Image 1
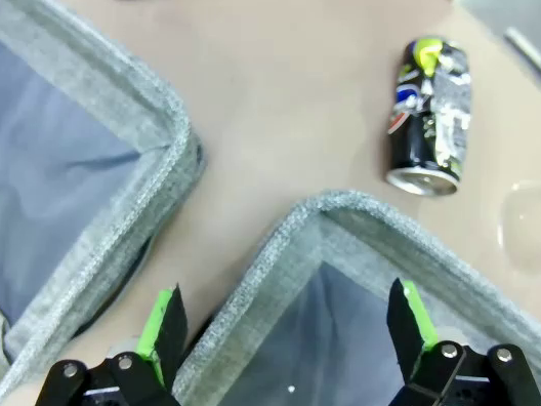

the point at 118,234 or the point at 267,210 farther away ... The point at 267,210.
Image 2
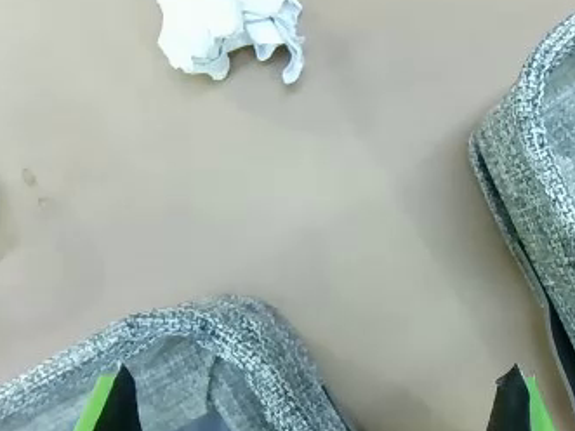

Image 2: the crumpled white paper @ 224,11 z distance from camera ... 21.7 centimetres.
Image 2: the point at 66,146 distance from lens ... 26.1 centimetres.
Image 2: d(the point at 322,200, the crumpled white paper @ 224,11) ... 8.0 centimetres.
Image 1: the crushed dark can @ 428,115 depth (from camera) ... 23.4 centimetres.
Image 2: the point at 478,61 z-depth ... 24.1 centimetres.
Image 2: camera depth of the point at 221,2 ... 21.7 centimetres.
